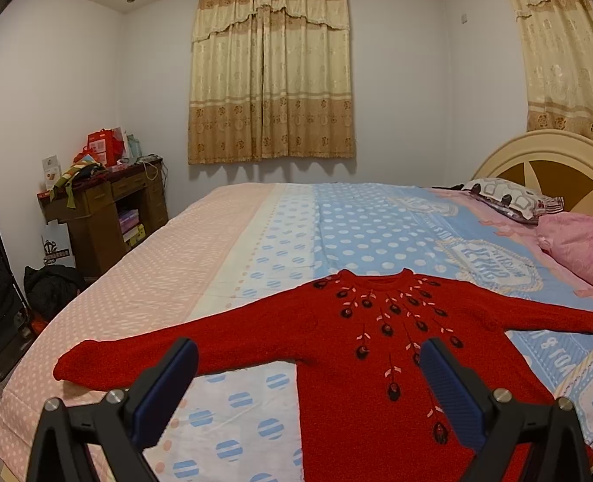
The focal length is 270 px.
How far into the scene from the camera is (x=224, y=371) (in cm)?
32.9

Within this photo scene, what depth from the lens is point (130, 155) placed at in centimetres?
212.3

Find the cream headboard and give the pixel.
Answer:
(570, 159)

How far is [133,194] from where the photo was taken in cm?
201.8

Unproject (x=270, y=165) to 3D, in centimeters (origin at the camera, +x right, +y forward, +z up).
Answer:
(-24.1, 238.4, 70.5)

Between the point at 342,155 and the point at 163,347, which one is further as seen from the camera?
the point at 342,155

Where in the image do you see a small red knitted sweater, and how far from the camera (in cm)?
(358,358), 33.8 cm

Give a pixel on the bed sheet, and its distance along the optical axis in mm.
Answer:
(272, 246), 730 mm

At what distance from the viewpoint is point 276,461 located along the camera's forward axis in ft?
0.70

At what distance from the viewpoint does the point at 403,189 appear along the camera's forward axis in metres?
1.47

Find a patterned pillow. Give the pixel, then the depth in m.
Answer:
(510, 198), 1.014 m

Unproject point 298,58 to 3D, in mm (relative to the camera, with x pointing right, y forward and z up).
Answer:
(2, 1945, 1631)

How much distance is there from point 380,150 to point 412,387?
2.34 metres

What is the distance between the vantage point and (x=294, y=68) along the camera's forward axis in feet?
6.51

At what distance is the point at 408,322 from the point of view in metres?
0.41

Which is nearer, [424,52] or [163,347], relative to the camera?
[163,347]

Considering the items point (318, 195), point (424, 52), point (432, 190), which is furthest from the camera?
point (424, 52)

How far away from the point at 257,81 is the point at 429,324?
232.5 centimetres

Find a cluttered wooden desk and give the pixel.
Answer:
[103,211]

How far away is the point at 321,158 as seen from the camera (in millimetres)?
2349

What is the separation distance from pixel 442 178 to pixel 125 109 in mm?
3370

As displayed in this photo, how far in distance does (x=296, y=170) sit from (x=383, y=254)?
187.5 cm
